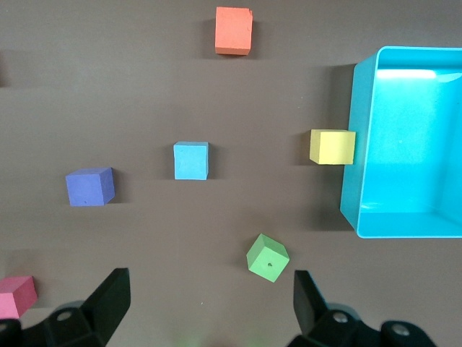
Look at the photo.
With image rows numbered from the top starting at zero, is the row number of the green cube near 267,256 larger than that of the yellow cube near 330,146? yes
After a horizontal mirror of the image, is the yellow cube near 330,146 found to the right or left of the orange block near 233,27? left
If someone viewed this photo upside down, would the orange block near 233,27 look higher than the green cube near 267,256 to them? no
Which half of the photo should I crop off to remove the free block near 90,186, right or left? left
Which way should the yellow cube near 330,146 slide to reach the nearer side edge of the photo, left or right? right
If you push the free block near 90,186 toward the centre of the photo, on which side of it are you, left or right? left
